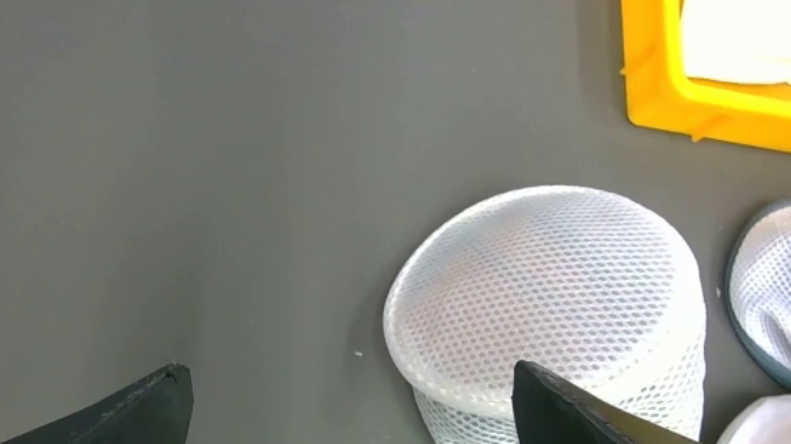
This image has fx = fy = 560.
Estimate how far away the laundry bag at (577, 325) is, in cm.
29.5
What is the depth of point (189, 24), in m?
0.37
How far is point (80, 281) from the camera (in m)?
0.32
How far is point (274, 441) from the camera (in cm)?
32.5
